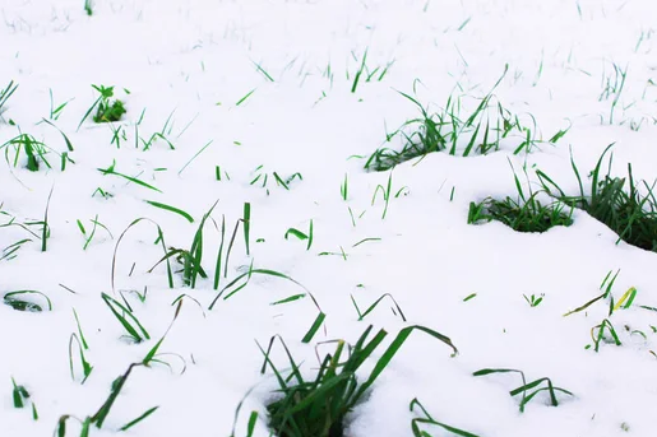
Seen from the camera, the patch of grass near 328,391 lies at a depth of 751 millimetres.
